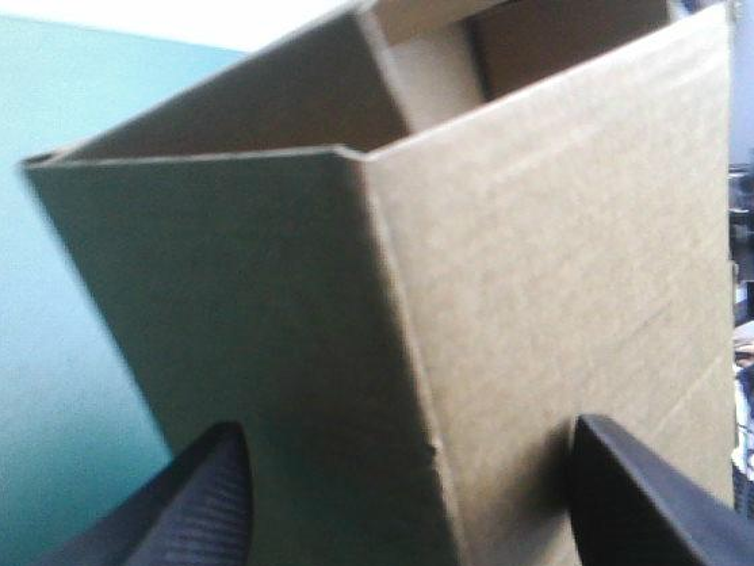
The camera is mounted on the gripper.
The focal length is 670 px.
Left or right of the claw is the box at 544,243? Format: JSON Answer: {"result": "right"}
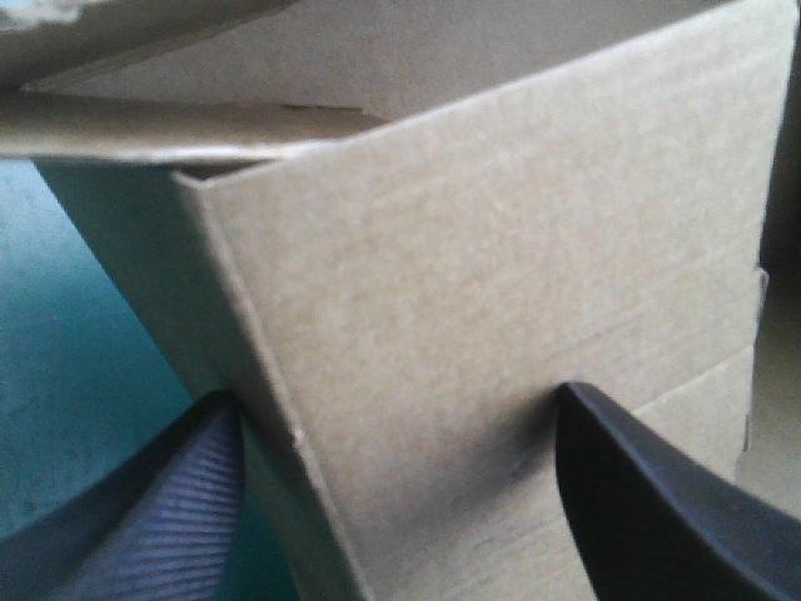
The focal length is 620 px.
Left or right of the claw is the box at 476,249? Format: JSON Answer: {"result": "right"}
